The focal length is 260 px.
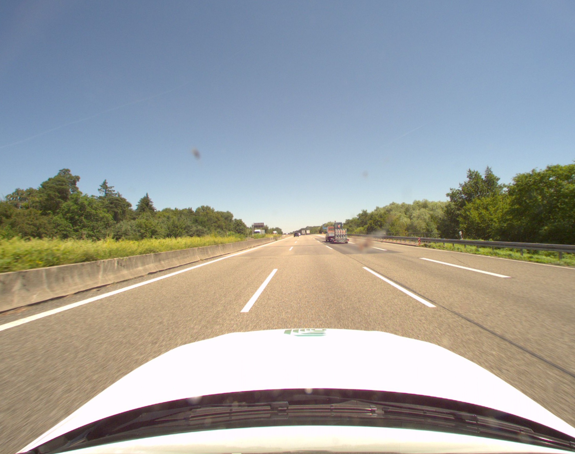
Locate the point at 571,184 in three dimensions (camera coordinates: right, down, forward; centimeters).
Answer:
(1847, -270, 1594)

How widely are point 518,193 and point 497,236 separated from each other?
5.63 m

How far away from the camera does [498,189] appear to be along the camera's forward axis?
923 inches

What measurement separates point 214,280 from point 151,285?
6.14 feet

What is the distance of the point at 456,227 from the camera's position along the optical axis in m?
27.2

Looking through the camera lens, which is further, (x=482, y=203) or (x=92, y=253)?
(x=482, y=203)

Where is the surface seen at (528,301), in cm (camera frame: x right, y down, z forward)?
(495, 152, 507)

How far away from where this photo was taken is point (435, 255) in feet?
48.2

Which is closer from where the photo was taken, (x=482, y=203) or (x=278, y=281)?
(x=278, y=281)

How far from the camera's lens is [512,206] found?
60.5ft

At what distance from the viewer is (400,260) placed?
41.9 ft

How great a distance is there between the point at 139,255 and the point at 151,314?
6104 millimetres

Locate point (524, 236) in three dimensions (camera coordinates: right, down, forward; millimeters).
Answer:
(17346, 695, 18087)

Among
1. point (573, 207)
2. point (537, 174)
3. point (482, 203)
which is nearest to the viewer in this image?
point (573, 207)

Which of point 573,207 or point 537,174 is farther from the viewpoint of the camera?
point 537,174

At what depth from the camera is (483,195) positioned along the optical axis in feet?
79.9

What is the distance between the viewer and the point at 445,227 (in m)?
28.5

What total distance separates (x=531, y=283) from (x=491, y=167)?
937 inches

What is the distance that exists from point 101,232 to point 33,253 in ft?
213

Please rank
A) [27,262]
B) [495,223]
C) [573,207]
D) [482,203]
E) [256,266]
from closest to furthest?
[27,262]
[256,266]
[573,207]
[495,223]
[482,203]

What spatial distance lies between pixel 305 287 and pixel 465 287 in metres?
4.20

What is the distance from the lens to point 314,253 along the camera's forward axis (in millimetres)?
18881

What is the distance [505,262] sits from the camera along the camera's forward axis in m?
11.1
